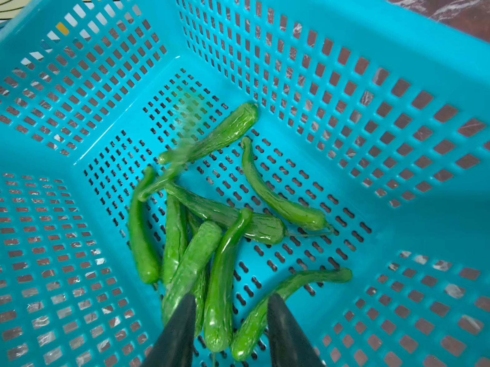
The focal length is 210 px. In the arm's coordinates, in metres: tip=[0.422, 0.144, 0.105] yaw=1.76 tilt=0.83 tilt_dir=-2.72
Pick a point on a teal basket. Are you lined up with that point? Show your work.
Teal basket: at (32, 145)
Spot straight below the gripper: (256, 285)
Gap right in the image ≈ -0.230 m
Gap up in the image ≈ 0.127 m
Image right, in the arm's axes = (cos(yaw), sin(yaw)) = (cos(1.76), sin(1.76)) = (-0.188, 0.982)
Image up, in the arm's axes = (-sin(yaw), cos(yaw)) = (-0.982, -0.188)
Move = gap right · image right + gap up · image up = -0.230 · (-0.188, 0.982) + 0.127 · (-0.982, -0.188) = (-0.081, -0.250) m
Target = tip + move = (0.422, 0.144) + (-0.081, -0.250) = (0.341, -0.106) m
Length of the move = √((-0.081)² + (-0.250)²) = 0.263 m
Lined up (within 0.02 m)? 0.263 ≥ 0.02, so no
